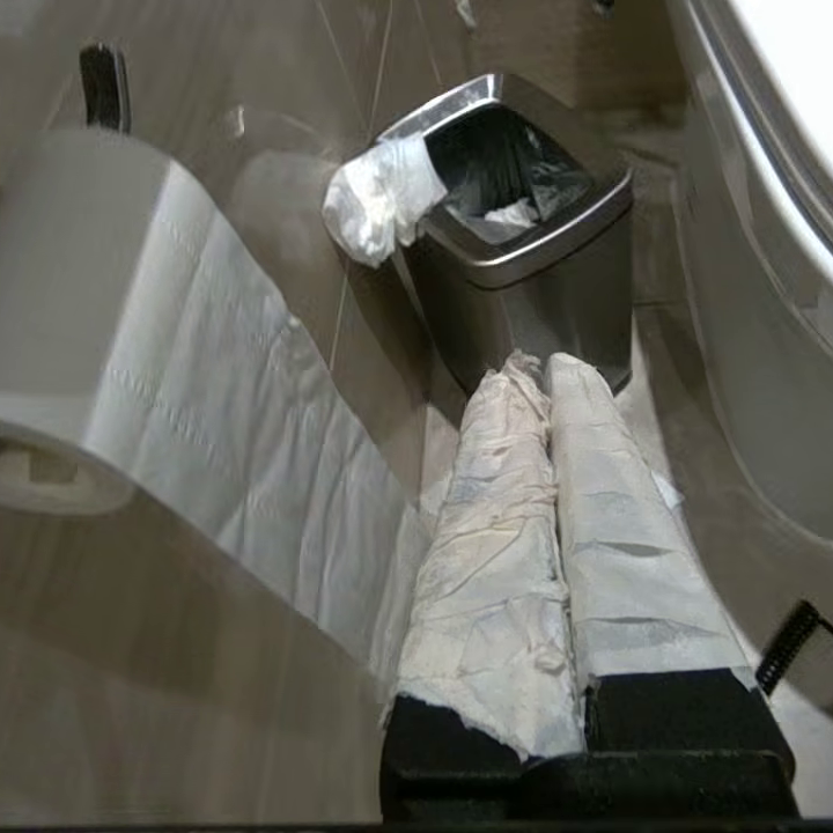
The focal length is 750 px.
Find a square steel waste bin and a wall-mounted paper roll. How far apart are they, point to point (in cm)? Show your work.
Square steel waste bin: at (520, 287), depth ≈ 63.7 cm
Wall-mounted paper roll: at (119, 351), depth ≈ 19.4 cm
Difference in the image plane ≈ 16.6 cm
Depth difference = 63.7 - 19.4 = 44.3 cm
Total distance = √(difference in the image plane² + depth difference²) = √(16.6² + 44.3²) = 47.3 cm
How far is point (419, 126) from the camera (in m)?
0.706
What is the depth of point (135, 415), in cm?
19.6
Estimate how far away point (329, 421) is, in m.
0.313
